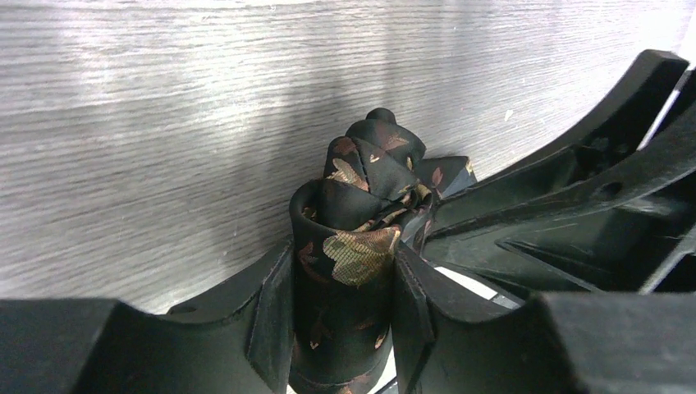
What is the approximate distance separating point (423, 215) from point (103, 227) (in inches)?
4.33

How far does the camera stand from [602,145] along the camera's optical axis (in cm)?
15.3

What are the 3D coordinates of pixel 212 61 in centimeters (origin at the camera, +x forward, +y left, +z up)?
(12.2, 4.7, 4.8)

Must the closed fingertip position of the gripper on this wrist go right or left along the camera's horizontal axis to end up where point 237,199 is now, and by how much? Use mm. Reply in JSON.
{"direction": "left", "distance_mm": 43}

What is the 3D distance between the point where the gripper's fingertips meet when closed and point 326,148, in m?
0.045

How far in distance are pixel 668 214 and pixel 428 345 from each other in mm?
108

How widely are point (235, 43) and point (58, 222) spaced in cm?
8.1

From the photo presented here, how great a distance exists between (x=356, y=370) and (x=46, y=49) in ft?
0.442

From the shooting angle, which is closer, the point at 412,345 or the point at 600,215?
the point at 412,345

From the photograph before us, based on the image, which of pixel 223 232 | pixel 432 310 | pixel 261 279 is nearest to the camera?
pixel 432 310

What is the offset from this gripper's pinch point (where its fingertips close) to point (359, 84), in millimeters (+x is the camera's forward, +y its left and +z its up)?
(17, -8, 72)

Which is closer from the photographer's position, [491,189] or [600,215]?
[600,215]

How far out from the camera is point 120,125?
11.0 centimetres

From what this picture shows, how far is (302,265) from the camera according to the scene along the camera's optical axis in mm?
117

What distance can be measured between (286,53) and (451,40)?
0.105 meters

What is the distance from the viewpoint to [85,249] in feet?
0.377

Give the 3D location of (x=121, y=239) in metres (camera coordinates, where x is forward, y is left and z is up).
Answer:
(0.121, 0.078, -0.014)

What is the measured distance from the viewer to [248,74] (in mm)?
131

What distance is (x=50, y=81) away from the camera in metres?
0.097

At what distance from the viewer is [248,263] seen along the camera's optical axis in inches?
6.21

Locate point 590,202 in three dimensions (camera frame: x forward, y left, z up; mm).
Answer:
(125, -86, -1)

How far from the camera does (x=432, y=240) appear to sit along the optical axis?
0.538ft

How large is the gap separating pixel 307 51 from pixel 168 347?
12.7 centimetres

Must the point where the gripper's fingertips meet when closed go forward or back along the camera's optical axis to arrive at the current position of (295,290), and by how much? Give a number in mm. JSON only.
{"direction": "back", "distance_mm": 28}

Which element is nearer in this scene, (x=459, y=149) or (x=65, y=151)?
(x=65, y=151)

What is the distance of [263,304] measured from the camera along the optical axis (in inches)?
3.08

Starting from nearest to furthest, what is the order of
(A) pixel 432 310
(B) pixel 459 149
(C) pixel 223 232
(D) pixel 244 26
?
(A) pixel 432 310, (D) pixel 244 26, (C) pixel 223 232, (B) pixel 459 149
